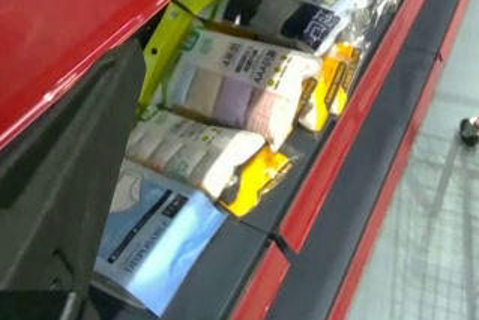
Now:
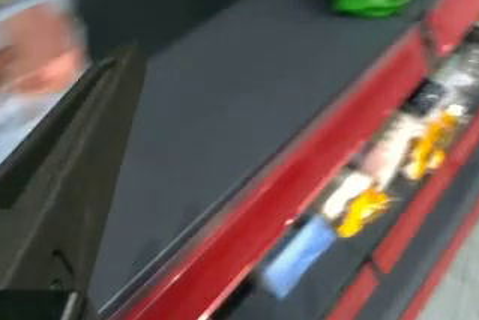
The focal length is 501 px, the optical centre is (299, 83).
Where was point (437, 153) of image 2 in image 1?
[339, 95]
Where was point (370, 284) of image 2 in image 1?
[280, 267]
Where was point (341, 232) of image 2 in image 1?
[235, 209]
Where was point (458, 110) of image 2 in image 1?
[356, 41]
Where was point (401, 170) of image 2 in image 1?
[300, 121]
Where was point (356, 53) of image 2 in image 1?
out of view
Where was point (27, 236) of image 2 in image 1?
on the gripper
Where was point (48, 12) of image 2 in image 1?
out of view
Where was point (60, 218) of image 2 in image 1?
on the gripper
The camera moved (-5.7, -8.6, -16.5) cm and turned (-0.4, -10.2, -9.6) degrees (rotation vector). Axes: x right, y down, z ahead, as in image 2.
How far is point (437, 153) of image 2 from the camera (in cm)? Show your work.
In image 1: (339, 95)
Lens distortion: small
With the camera's turn undone = (339, 95) rotated by (0.4, 10.2, 9.6) degrees = (428, 106)
Parallax in y = 106 - 153 = -47 px
Pixels from centre = 106 - 83 = 23 px
Depth = (focal length * move down - pixels from centre * move ahead) / parallax = (501 * (-8.6) - 23 * (-16.5)) / (-47) = (-4308.6 - (-379.5)) / (-47) = -3929.1 / (-47) = 83.6 cm
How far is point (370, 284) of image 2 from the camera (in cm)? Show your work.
In image 1: (280, 267)
Lens distortion: small
With the camera's turn undone = (280, 267) rotated by (0.4, 10.2, 9.6) degrees = (339, 265)
Parallax in x = 339 - 370 = -31 px
Pixels from centre = 339 - 299 = 40 px
Depth = (focal length * move right - pixels from centre * move ahead) / parallax = (501 * (-5.7) - 40 * (-16.5)) / (-31) = (-2855.7 - (-660)) / (-31) = -2195.7 / (-31) = 70.8 cm
